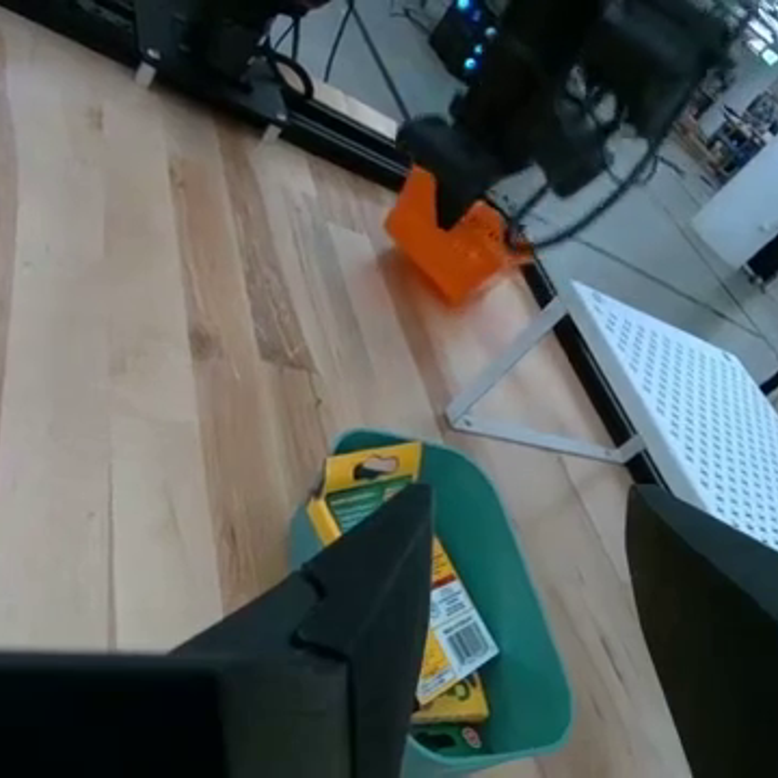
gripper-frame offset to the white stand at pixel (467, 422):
Left by 0.010 m, down by 0.147 m, forward by 0.386 m.
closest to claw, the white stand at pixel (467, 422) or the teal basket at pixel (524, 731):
The teal basket.
